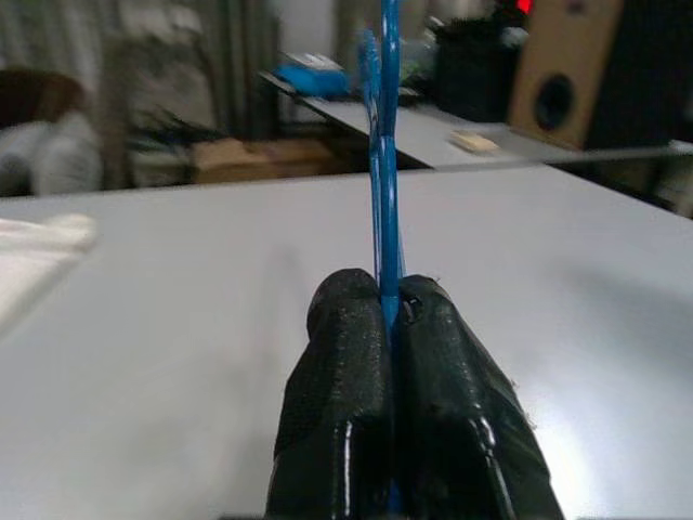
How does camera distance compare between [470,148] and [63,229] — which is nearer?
[63,229]

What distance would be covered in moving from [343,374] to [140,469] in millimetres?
194

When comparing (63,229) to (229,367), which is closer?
(229,367)

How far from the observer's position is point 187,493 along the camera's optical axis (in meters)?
0.200

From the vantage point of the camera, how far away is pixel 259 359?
278 millimetres

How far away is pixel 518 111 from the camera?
964mm

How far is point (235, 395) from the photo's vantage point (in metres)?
0.250

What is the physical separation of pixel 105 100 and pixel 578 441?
119.9 cm

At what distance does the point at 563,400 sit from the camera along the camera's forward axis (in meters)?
0.257

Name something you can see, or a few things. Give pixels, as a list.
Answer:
- thin blue hanger (381, 163)

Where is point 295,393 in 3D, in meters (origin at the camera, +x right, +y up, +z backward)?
(-0.008, -0.019, -0.065)

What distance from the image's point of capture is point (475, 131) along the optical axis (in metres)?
0.960

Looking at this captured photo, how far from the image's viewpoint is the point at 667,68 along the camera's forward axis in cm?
82.1

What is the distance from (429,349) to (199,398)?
8.45 inches

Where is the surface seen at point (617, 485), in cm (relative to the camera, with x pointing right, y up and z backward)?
(12.8, -10.5, -20.9)

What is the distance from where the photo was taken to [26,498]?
194 millimetres

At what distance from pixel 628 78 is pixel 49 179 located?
1.257m

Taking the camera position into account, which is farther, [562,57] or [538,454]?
[562,57]
